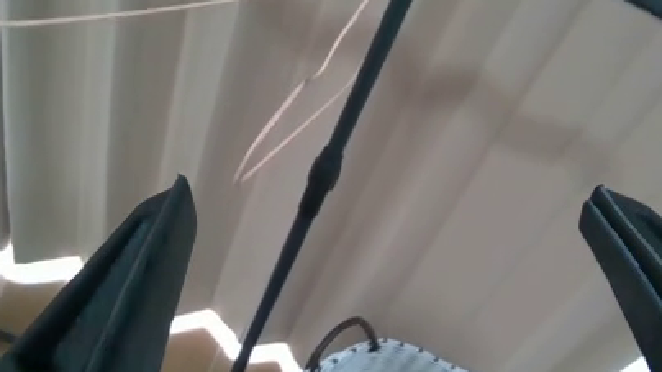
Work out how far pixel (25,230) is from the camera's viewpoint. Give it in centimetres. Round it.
114 centimetres
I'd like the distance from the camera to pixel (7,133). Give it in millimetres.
978 millimetres
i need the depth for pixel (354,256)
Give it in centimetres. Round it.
110 centimetres
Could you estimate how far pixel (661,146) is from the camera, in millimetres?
861 millimetres
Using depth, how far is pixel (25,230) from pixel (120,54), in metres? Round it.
0.51 metres
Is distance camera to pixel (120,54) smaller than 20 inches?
no
